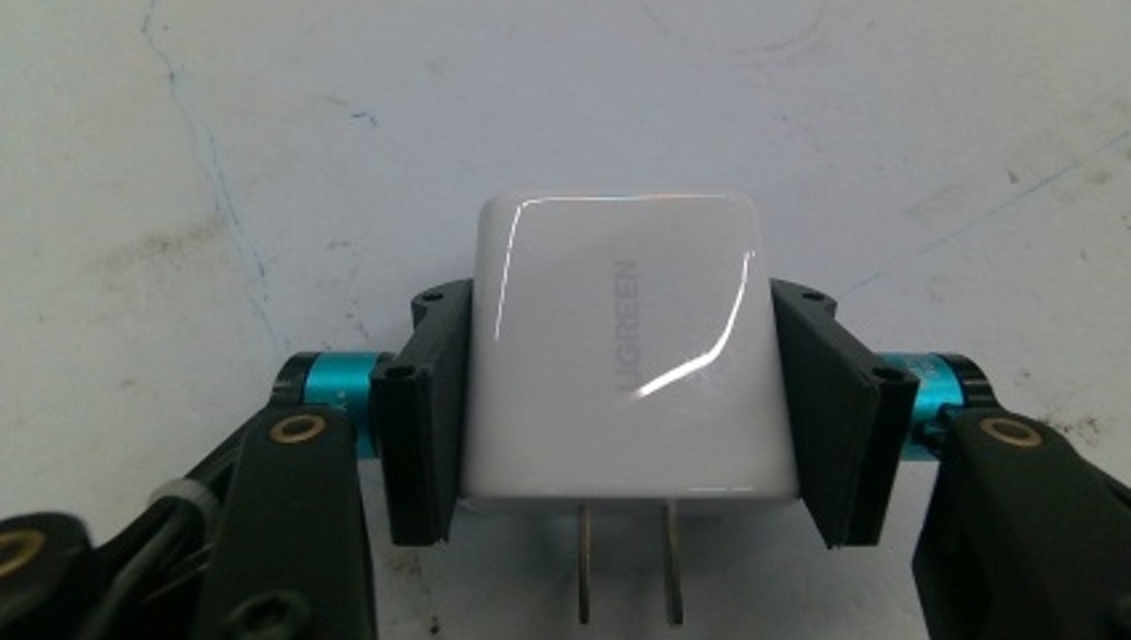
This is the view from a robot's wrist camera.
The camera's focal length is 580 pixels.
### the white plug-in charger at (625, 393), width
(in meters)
Probably around 0.041 m.

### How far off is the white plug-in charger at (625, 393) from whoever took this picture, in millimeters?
74 mm, roughly.

